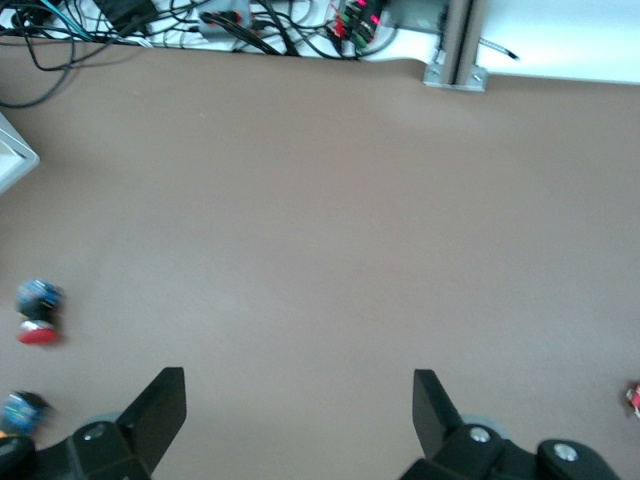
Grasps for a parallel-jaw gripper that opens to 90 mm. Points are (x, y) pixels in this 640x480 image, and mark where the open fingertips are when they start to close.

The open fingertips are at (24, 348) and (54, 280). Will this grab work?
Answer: Yes

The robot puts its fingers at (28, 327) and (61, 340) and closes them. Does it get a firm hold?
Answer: Yes

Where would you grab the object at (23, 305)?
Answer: [[32, 349], [54, 280]]

